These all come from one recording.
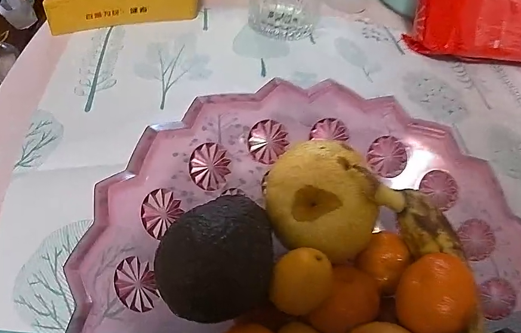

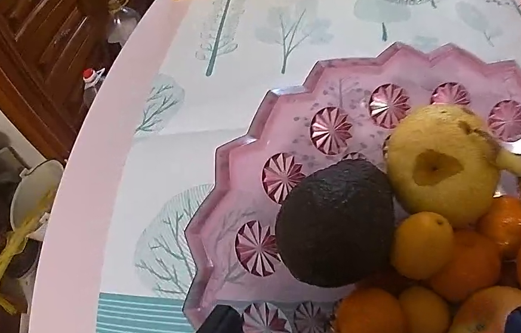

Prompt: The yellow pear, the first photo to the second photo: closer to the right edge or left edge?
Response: right edge

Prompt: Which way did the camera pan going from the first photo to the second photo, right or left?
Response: left

